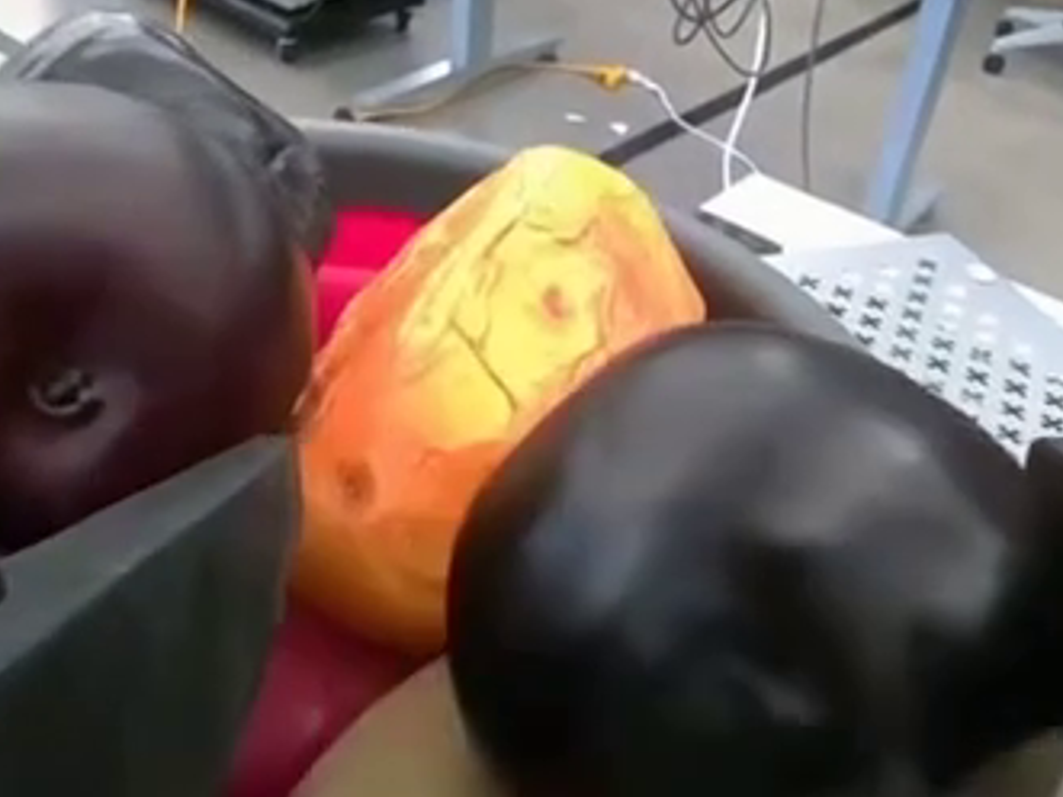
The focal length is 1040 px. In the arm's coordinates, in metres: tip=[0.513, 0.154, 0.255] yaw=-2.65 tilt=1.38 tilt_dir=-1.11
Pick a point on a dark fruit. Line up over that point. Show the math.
Dark fruit: at (746, 576)
Going straight down, the gripper lands at: (673, 494)
Offset right in the picture ≈ 0.002 m
Offset up in the picture ≈ -0.023 m
Picture right, in the arm's axes = (cos(yaw), sin(yaw)) = (cos(-2.65), sin(-2.65)) = (-0.882, -0.472)
Picture up, in the arm's axes = (-sin(yaw), cos(yaw)) = (0.472, -0.882)
Move = offset right × picture right + offset up × picture up = 0.002 × (-0.882, -0.472) + (-0.023) × (0.472, -0.882) = (-0.013, 0.019) m
Target = tip + move = (0.513, 0.154) + (-0.013, 0.019) = (0.500, 0.173) m
Distance to move = √((-0.013)² + 0.019²) = 0.023 m
Lined up before the move (within 0.02 m)? 0.023 ≥ 0.02, so no
